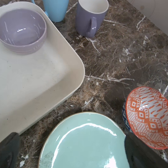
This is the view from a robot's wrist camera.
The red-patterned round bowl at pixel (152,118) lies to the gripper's right.
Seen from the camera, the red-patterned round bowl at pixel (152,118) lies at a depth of 10.5 in.
